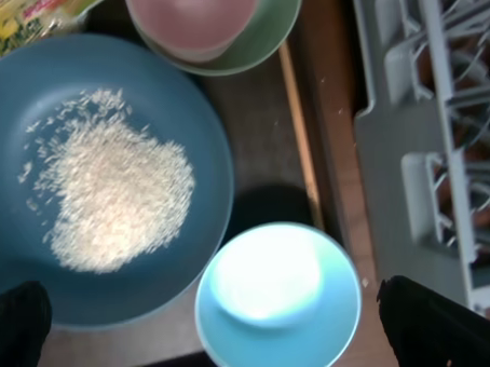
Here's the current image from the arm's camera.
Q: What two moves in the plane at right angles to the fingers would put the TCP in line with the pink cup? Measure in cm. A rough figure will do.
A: left 1 cm / up 7 cm
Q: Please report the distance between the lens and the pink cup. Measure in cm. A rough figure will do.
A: around 20 cm
